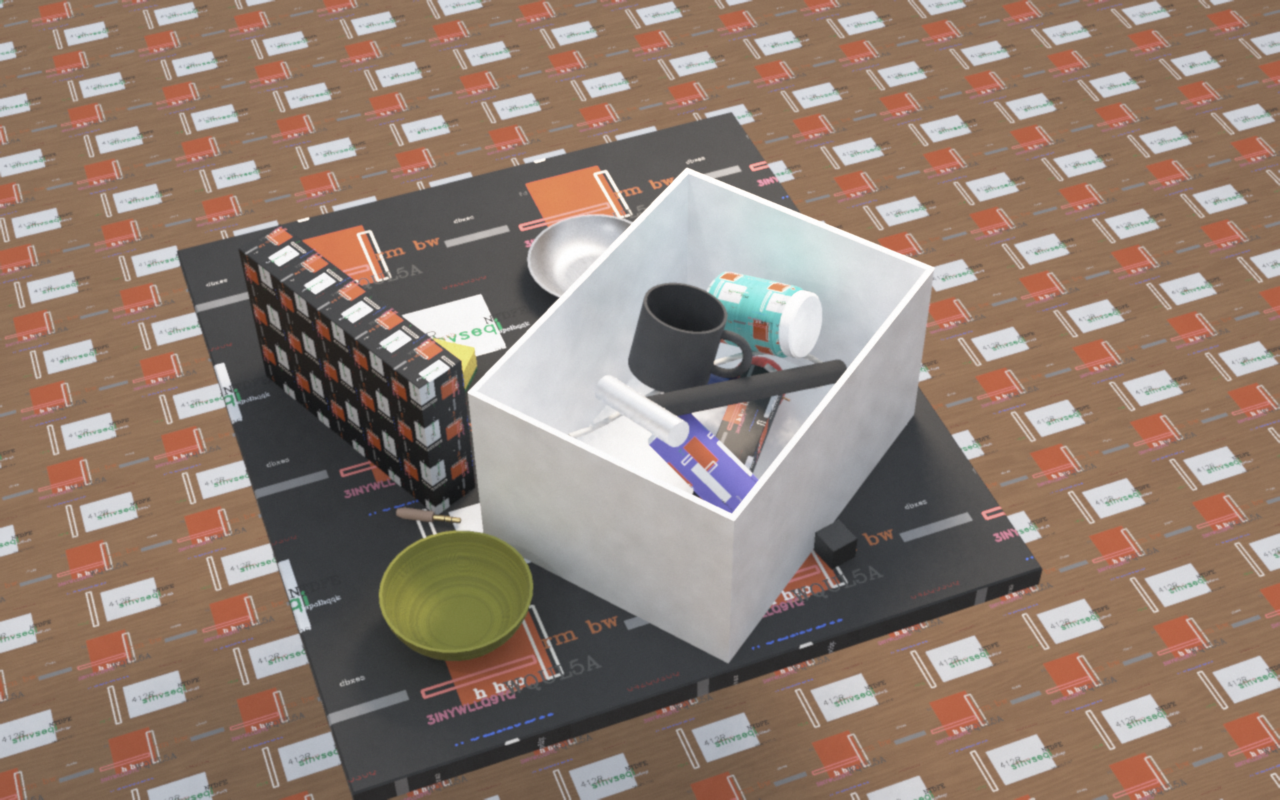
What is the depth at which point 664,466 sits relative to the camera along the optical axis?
204.6 cm

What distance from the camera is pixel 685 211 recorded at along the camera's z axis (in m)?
2.083

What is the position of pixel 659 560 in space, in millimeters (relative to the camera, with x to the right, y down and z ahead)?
(19, 155, 1822)

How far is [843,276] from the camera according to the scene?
2.015 m

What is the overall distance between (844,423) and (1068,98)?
2.221 meters

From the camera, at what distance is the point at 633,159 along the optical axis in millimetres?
2410

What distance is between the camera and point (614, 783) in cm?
278.3

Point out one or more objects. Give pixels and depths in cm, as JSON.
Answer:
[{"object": "plug", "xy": [425, 515], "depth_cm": 199.1}, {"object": "jar", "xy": [769, 314], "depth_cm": 195.1}]

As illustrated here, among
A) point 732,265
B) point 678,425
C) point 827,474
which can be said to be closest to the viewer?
point 678,425

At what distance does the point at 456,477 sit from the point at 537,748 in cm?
31.7

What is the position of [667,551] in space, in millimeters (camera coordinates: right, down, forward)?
(26, 145, 1804)

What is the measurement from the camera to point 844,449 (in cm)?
192.1

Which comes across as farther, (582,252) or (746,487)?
(582,252)

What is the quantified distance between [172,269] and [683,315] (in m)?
1.865

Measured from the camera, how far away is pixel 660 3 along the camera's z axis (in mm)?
4145

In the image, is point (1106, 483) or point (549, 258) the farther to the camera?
point (1106, 483)

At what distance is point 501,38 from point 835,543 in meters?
2.373

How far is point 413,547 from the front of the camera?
190.6 cm
